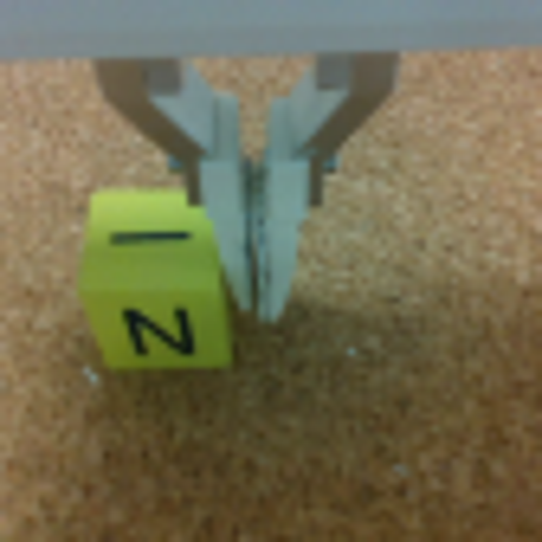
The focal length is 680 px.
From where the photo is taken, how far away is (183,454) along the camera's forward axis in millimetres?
171

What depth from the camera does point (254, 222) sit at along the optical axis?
0.17 meters

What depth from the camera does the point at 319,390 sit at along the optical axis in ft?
0.60

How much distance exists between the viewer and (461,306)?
200mm

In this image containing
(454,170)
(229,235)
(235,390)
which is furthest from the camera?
(454,170)

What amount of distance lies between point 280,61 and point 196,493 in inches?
7.05

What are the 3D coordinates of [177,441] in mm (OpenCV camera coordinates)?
(-26, 44, 174)

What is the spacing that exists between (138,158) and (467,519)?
0.521 ft

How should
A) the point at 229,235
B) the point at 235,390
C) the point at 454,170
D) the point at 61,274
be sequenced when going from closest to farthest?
1. the point at 229,235
2. the point at 235,390
3. the point at 61,274
4. the point at 454,170

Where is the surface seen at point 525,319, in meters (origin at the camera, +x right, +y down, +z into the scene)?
(0.072, 0.014, 0.197)

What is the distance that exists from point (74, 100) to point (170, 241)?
12.5 cm

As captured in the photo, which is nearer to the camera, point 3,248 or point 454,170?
point 3,248

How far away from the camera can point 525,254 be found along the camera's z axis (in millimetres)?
212

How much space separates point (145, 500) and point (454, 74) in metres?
0.20

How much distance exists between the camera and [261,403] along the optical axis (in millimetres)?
180

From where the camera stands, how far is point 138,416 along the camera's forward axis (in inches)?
7.02

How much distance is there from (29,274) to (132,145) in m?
0.07

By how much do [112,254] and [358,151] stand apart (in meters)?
0.11

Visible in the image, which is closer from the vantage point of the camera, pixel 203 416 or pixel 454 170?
pixel 203 416

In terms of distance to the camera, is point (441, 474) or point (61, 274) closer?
point (441, 474)

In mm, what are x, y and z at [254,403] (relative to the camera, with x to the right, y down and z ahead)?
(-6, 35, 180)

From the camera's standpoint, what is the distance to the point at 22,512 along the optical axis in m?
0.16

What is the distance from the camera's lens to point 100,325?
0.556 ft
